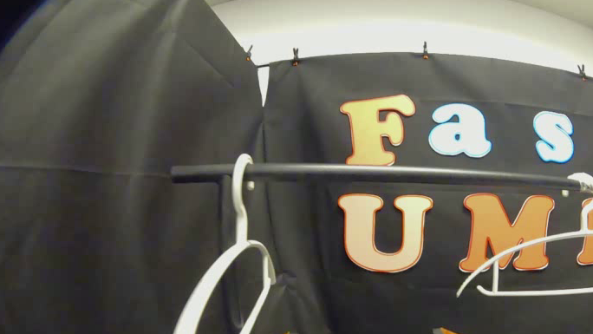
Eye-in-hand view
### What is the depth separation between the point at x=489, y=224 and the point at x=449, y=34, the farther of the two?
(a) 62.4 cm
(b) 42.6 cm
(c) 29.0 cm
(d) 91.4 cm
c

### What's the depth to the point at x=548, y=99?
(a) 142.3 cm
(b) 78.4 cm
b

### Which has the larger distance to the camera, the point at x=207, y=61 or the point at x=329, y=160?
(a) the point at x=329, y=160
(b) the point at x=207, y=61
a

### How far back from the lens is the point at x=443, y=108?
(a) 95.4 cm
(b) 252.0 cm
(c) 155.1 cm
a

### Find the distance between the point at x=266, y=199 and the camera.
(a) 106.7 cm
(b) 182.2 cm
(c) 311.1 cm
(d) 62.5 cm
a

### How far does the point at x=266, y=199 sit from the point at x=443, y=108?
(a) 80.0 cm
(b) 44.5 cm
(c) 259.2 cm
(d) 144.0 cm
a

